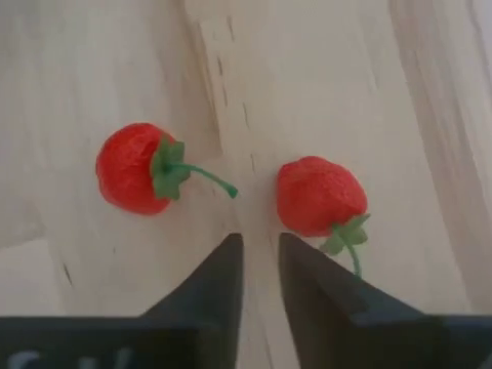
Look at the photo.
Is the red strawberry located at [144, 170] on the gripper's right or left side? Left.
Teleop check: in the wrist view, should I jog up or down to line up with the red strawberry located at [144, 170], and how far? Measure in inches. Up 0.6 inches.
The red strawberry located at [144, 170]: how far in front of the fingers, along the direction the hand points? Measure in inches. 1.2 inches.
